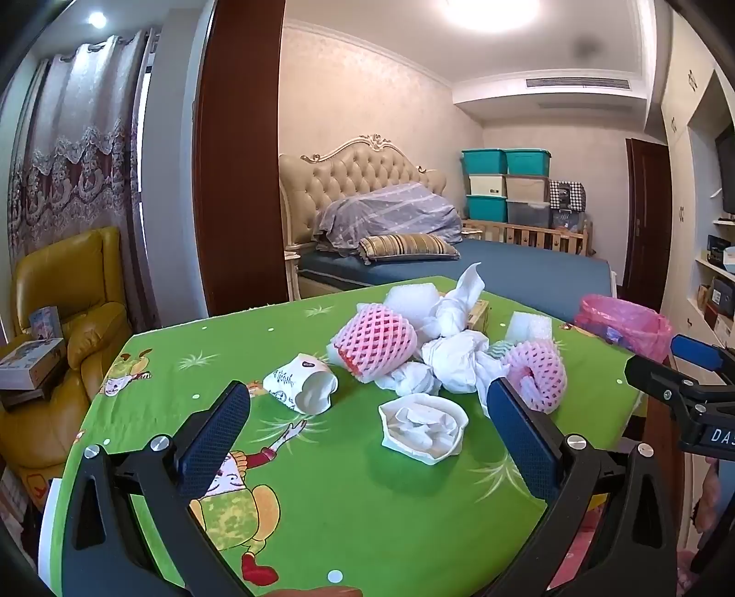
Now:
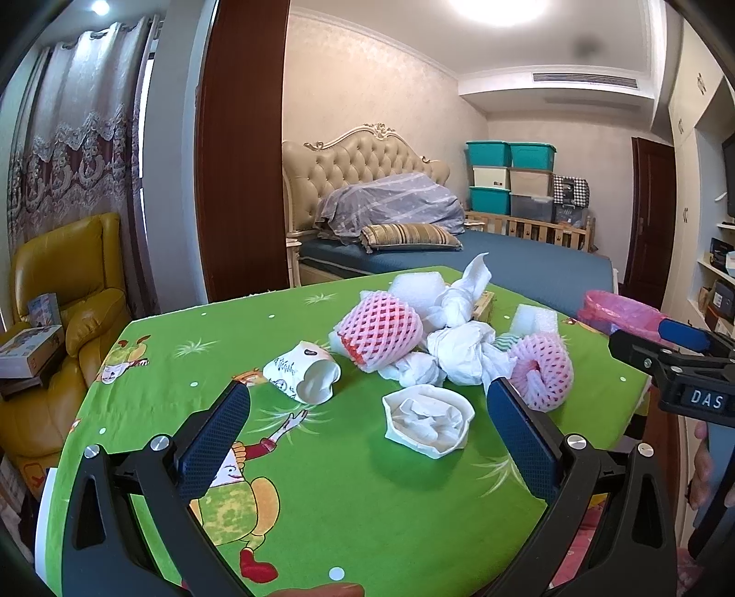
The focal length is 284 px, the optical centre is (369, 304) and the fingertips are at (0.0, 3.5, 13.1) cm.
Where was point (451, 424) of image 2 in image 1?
[445, 431]
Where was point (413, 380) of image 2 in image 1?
[409, 389]
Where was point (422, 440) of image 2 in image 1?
[418, 447]
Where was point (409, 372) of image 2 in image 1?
[405, 381]
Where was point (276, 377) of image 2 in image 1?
[275, 388]
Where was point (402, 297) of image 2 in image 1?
[396, 309]
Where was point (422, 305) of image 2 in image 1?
[417, 316]
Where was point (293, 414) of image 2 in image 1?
[293, 424]
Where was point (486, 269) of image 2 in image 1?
[479, 279]
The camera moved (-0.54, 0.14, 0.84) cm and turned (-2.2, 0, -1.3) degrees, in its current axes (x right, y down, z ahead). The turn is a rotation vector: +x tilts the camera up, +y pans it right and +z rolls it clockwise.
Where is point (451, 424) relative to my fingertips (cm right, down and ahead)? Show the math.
Match in image 1: (445, 431)
Lens distortion: significant, but it mostly cancels in the depth
With the camera's turn undone = (445, 431) rotated by (2.2, 0, 1.3) degrees = (441, 420)
Disparity in x = 441 - 451 = -10 px
Pixels from centre = 441 - 369 = 72 px
Depth = (focal length · move right - pixels from centre · move ahead) / disparity = (284 · (-0.54) - 72 · 0.84) / (-10) = (-153.36 - 60.48) / (-10) = -213.84 / (-10) = 21.4 cm
Right of the camera ≈ 6.8 cm
Down from the camera ≈ 9.9 cm
From the fingertips = (right, down, depth) - fingertips = (6.8, 9.9, 21.4) - (0.0, 3.5, 13.1) = (6.8, 6.4, 8.3) cm
Would closing now pinch that exact spot? no
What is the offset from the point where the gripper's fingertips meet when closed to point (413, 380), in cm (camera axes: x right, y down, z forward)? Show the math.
Match in image 1: (409, 389)
Lens distortion: small
With the camera's turn undone = (409, 389) rotated by (2.2, 0, 1.3) degrees = (407, 378)
Disparity in x = 407 - 413 = -6 px, too small to triangulate
Depth by eye ≈ 27.7 cm
Right of the camera ≈ 4.4 cm
Down from the camera ≈ 7.6 cm
From the fingertips = (right, down, depth) - fingertips = (4.4, 7.6, 27.7) - (0.0, 3.5, 13.1) = (4.4, 4.1, 14.6) cm
Would closing now pinch that exact spot? no
